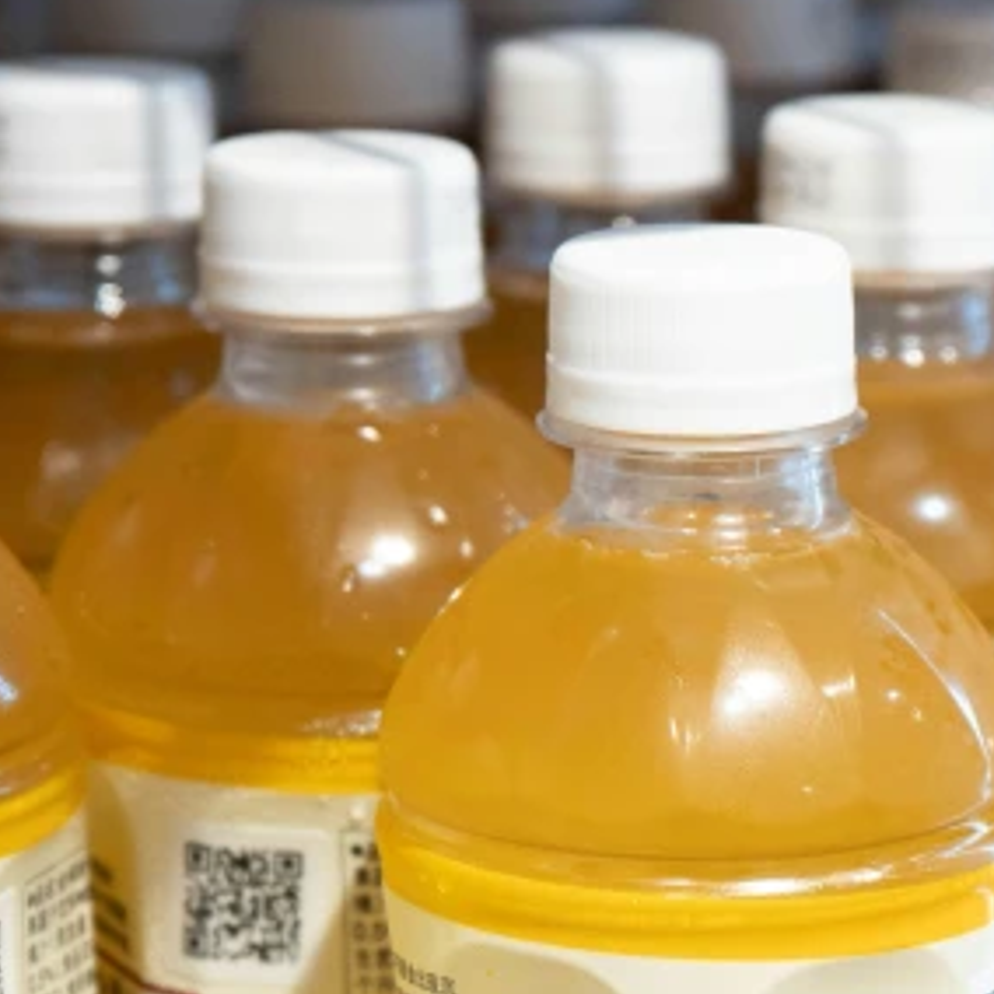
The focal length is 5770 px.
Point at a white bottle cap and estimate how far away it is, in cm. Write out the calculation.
Position in the image: (701, 334)
Edges: (551, 330), (852, 334)
Size in pixels = sqrt((852 - 551)^2 + (334 - 330)^2) = 301 px
Real size ≈ 3.1 cm
Distance = focal length * real size / size in pixels = 5770 * 3.1 / 301 = 59.4 cm
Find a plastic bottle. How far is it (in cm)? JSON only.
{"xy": [274, 806], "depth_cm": 63.9}
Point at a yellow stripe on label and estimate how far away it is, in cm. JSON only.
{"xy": [694, 911], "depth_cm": 59.2}
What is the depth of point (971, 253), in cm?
66.2
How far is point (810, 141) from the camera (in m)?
0.66
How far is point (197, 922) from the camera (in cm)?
64.6
